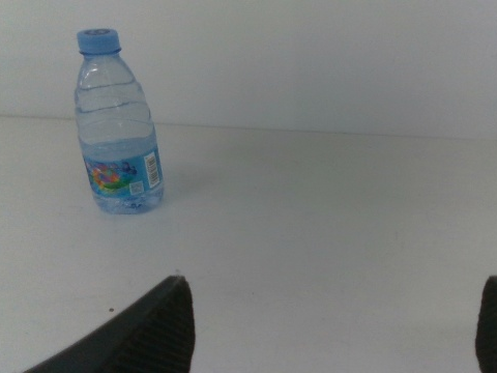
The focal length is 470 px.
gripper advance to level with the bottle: 292 millimetres
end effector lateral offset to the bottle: Left 175 millimetres
